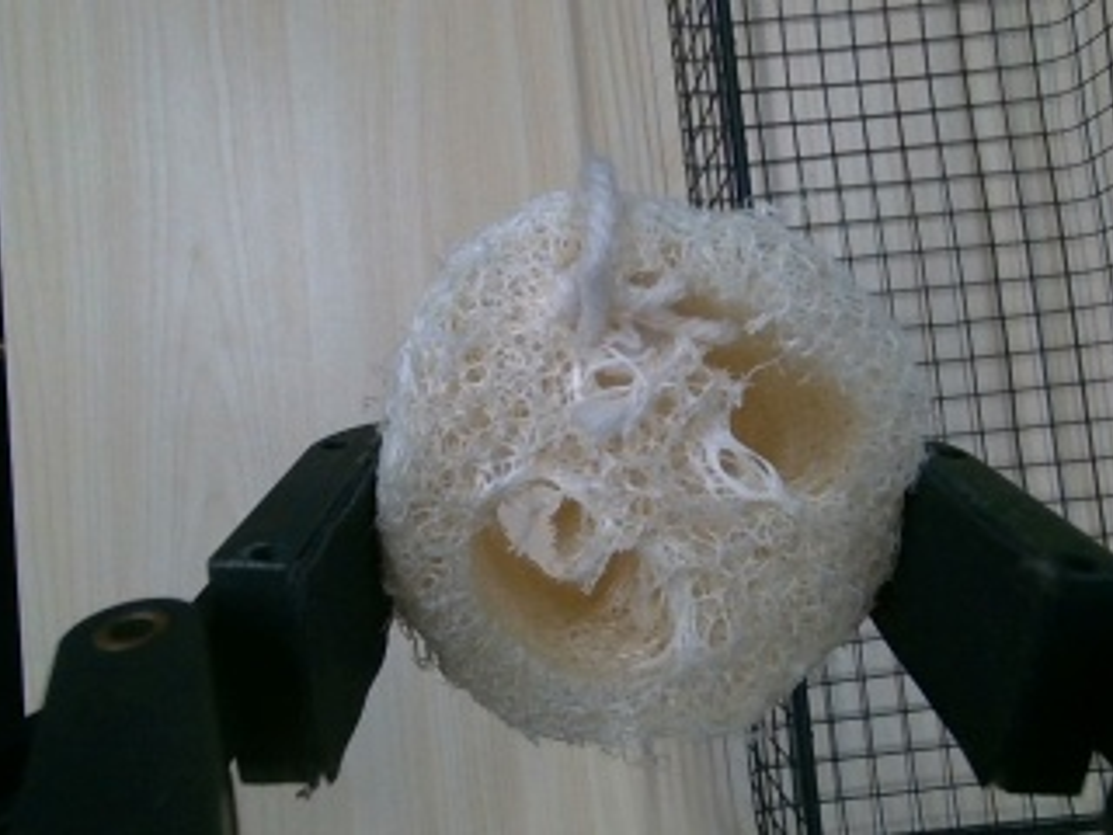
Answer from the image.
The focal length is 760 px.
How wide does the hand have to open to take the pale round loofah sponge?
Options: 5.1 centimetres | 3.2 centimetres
5.1 centimetres
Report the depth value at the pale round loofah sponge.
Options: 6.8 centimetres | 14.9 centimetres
6.8 centimetres
